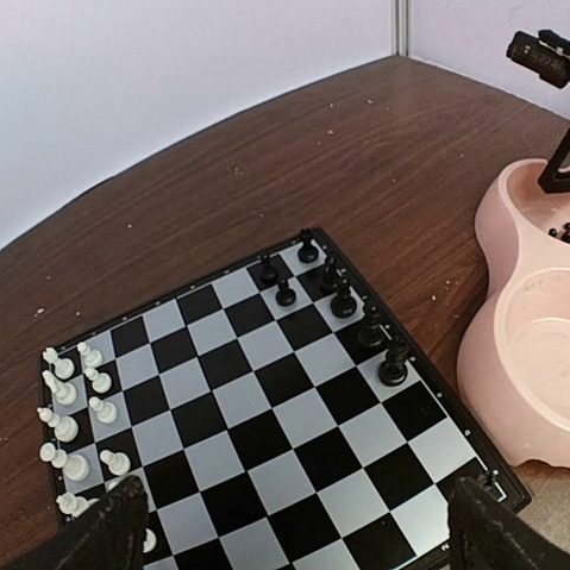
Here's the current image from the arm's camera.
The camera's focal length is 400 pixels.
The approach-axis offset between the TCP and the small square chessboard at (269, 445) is 116 millimetres.
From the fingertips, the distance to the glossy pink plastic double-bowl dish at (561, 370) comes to 248 millimetres.
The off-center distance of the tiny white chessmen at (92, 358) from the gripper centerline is 164 millimetres left.
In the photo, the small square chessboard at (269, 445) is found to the left of the gripper.
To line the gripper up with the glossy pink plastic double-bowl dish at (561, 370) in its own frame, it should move 193 millimetres right and 65 millimetres down.
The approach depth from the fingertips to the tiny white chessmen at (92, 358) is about 177 millimetres.
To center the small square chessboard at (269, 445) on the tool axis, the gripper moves 19 millimetres left and 97 millimetres down.
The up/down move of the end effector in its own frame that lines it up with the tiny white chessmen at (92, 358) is 77 millimetres down.
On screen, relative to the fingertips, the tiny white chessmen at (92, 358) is higher.
